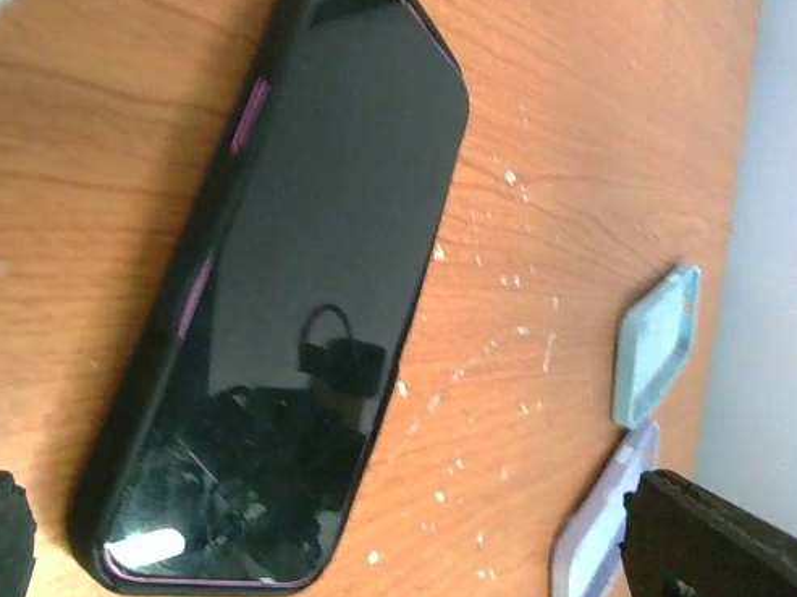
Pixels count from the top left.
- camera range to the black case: 121 millimetres
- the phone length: 149 millimetres
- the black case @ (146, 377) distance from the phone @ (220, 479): 29 millimetres
